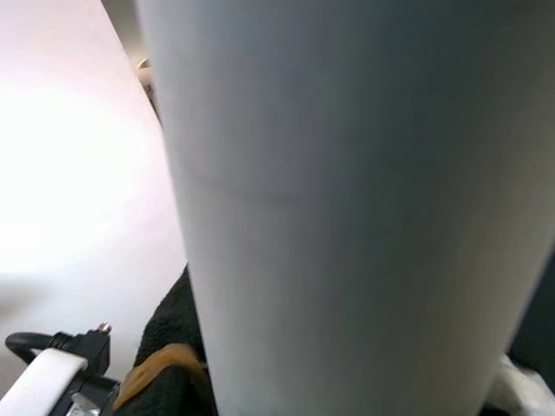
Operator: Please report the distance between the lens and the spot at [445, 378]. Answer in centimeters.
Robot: About 6.4 centimeters.
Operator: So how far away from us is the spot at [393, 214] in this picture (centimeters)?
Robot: About 4.9 centimeters.
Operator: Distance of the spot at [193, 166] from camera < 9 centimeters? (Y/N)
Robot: Y.
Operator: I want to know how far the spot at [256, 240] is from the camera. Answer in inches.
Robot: About 2.2 inches.
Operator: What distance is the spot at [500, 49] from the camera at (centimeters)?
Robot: About 4.4 centimeters.
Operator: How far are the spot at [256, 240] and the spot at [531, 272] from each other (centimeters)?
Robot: About 4.9 centimeters.
